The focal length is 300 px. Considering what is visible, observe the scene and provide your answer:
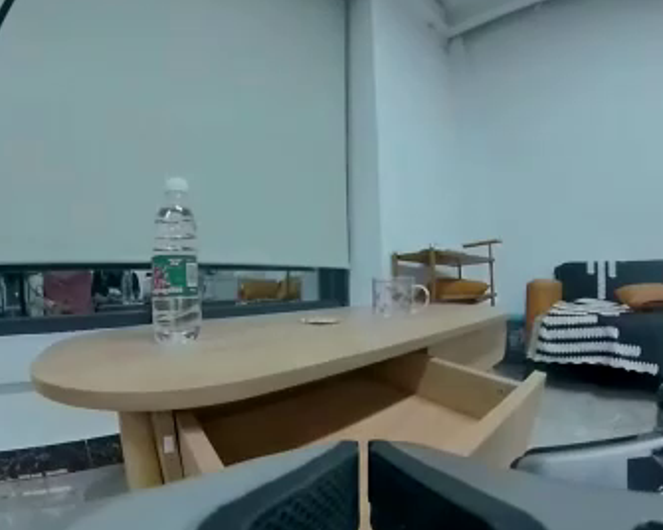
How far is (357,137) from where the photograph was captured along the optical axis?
1697mm

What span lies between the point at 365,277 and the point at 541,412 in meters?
1.085

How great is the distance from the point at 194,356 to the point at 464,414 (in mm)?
349

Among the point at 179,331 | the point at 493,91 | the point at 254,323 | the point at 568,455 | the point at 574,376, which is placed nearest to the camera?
the point at 568,455

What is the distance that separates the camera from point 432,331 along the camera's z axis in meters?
0.425

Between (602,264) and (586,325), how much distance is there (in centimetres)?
74.4

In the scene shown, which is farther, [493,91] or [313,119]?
[493,91]

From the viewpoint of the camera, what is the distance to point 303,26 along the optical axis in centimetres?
157.8

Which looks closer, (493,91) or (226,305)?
(226,305)

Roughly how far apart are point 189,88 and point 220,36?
357 mm

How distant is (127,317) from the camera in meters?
1.079

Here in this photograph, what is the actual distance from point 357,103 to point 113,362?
72.20 inches

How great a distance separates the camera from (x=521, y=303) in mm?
1892

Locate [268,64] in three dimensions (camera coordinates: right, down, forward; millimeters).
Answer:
(-338, -1038, 1412)

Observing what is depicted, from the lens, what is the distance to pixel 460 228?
6.965ft

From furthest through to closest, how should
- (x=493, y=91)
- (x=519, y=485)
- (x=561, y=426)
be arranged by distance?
(x=493, y=91) > (x=561, y=426) > (x=519, y=485)

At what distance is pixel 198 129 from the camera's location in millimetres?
1185

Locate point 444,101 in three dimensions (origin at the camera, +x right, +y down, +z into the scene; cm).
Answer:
(87.0, -132.9, 216.5)

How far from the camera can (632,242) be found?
135.7 centimetres

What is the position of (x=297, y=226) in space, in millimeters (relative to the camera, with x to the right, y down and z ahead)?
(-167, -192, 1481)

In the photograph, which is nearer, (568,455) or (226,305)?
(568,455)

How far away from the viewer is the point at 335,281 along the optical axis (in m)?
1.772

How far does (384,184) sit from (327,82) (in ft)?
2.424
